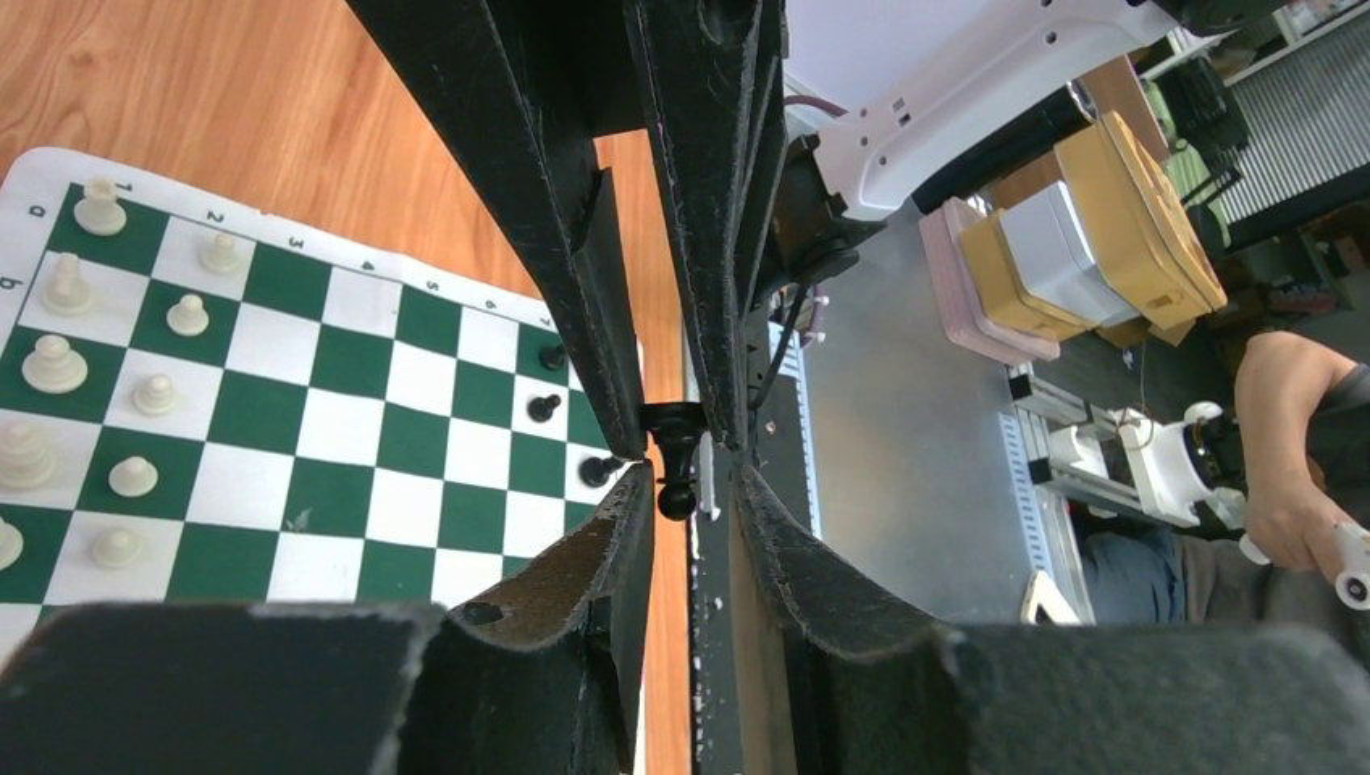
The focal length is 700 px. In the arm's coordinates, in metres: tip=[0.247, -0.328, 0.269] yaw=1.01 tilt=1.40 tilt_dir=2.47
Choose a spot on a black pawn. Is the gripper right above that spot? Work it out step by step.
Black pawn: at (545, 404)
Where the gripper would land: (691, 476)
Error right in the picture ≈ 0.065 m, ignoring height (the point only appears left of the landing spot because of the viewpoint)
Error up in the picture ≈ 0.135 m
Picture right, in the arm's axes = (cos(yaw), sin(yaw)) = (cos(1.01), sin(1.01)) = (0.532, 0.847)
Picture up, in the arm's axes = (-sin(yaw), cos(yaw)) = (-0.847, 0.532)
Move = error right · picture right + error up · picture up = 0.065 · (0.532, 0.847) + 0.135 · (-0.847, 0.532) = (-0.080, 0.127) m
Target = tip + move = (0.247, -0.328) + (-0.080, 0.127) = (0.167, -0.201) m
Distance to move = √((-0.080)² + 0.127²) = 0.150 m
Lined up (within 0.02 m)? 0.150 ≥ 0.02, so no
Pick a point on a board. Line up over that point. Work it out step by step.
Board: at (369, 483)
Where the gripper would land: (691, 476)
Error right in the picture ≈ -0.020 m
Error up in the picture ≈ 0.068 m
Picture right, in the arm's axes = (cos(yaw), sin(yaw)) = (cos(1.01), sin(1.01)) = (0.532, 0.847)
Picture up, in the arm's axes = (-sin(yaw), cos(yaw)) = (-0.847, 0.532)
Move = error right · picture right + error up · picture up = -0.020 · (0.532, 0.847) + 0.068 · (-0.847, 0.532) = (-0.068, 0.019) m
Target = tip + move = (0.247, -0.328) + (-0.068, 0.019) = (0.179, -0.309) m
Distance to move = √((-0.068)² + 0.019²) = 0.071 m
Lined up already (within 0.02 m)? 0.071 ≥ 0.02, so no
